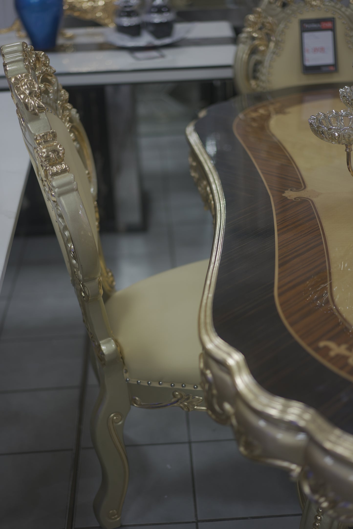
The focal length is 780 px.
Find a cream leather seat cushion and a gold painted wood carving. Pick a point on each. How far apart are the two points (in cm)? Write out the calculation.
Cream leather seat cushion: at (160, 325), depth: about 222.7 cm
Gold painted wood carving: at (173, 402), depth: about 216.0 cm
Offset across the image: about 21.2 cm
Depth offset = 222.7 - 216.0 = 6.7 cm
Total distance = sqrt(offset across the image^2 + depth offset^2) = sqrt(21.2^2 + 6.7^2) = 22.2 cm
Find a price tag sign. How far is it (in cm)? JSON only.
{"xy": [318, 46], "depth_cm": 305.8}
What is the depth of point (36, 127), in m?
1.93
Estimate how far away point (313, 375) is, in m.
1.62
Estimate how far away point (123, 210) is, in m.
4.02
